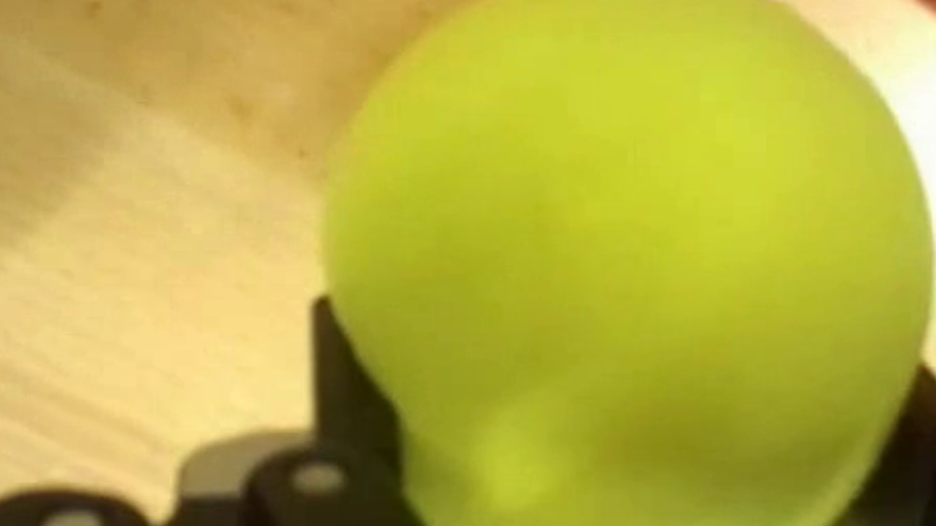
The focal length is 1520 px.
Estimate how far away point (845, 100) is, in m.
0.140
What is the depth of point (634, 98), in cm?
13.8
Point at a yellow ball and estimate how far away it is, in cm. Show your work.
Pixel: (630, 266)
Edges: (377, 387), (915, 166)
Size in the image = sqrt((915 - 377)^2 + (387 - 166)^2) = 582 px
Actual size ≈ 5.4 cm
Depth = focal length * actual size / size in the image = 1520 * 5.4 / 582 = 14.1 cm
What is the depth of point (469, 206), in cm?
14.2
